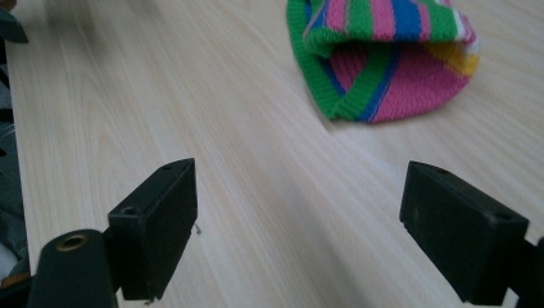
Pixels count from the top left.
What's the depth to the surface at (502, 37)? (Unit: inches) That's 8.2 in.
What's the depth to the surface at (21, 220)? (Unit: inches) That's 11.7 in.
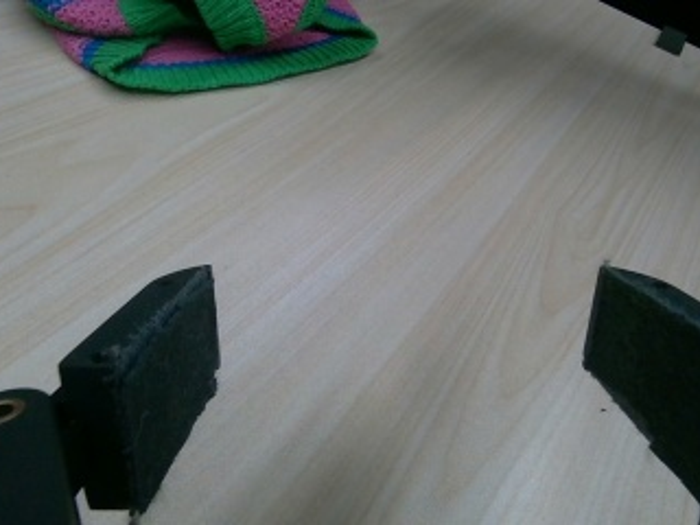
What's the depth to the surface at (117, 307)? (Unit: inches) That's 6.0 in.
What's the depth to the surface at (407, 423)? (Unit: inches) That's 5.8 in.
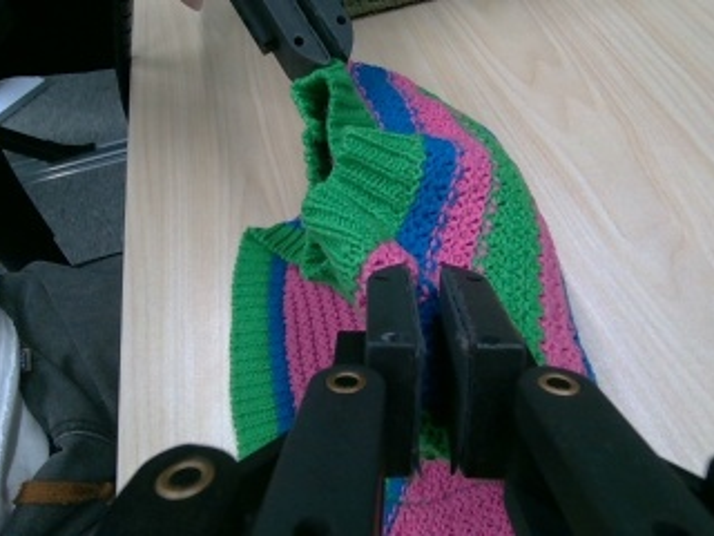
What's the depth to the surface at (686, 88)? (Unit: inches) That's 9.9 in.
What's the depth to the surface at (458, 425)? (Unit: inches) That's 3.1 in.
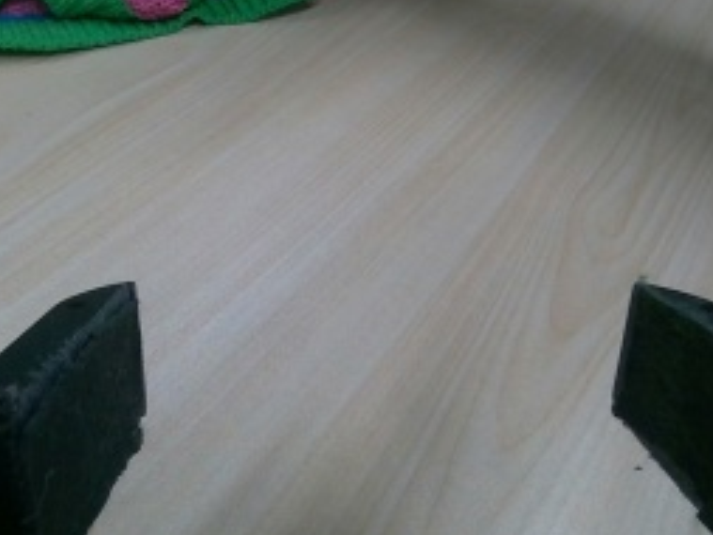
What's the depth to the surface at (15, 280)? (Unit: inches) That's 6.0 in.
What's the depth to the surface at (663, 102)? (Unit: inches) That's 11.0 in.
